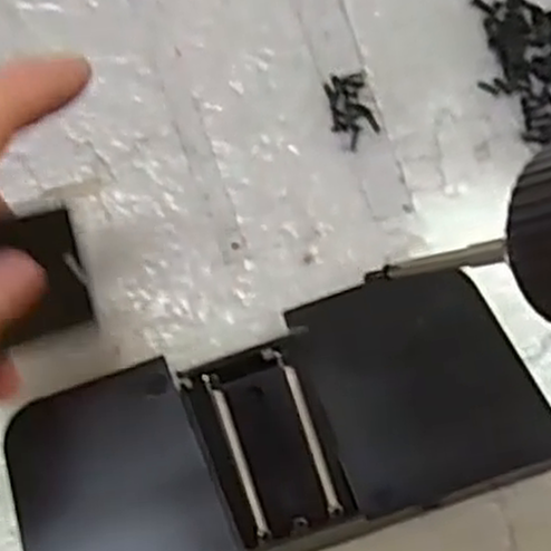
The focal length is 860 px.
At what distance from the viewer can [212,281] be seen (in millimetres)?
283

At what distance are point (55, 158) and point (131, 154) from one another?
25mm

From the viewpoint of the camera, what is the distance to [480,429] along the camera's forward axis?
27.2 cm

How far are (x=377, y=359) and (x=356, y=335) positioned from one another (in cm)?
1.0

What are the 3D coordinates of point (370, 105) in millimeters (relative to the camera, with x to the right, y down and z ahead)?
(29, -54, 300)

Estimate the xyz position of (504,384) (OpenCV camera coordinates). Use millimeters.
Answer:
(69, 34, 274)

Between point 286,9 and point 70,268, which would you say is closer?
point 70,268

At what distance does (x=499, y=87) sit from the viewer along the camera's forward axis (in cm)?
30.4

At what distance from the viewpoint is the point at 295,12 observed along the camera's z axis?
11.90 inches

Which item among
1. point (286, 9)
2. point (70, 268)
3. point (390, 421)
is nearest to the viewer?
point (70, 268)

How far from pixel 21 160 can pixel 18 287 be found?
0.354ft

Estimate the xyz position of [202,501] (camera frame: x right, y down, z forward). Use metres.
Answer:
(-0.022, 0.069, 0.256)

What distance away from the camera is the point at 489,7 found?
0.31m

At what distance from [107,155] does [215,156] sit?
0.04 metres

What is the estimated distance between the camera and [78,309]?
208mm

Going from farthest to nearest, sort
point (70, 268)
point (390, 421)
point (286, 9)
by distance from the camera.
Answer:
point (286, 9) → point (390, 421) → point (70, 268)

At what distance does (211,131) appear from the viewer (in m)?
0.29

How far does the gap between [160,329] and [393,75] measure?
11.2cm

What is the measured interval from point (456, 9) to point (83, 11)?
0.398ft

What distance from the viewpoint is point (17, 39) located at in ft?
0.95

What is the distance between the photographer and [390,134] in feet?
0.98

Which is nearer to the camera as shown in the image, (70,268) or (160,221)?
(70,268)
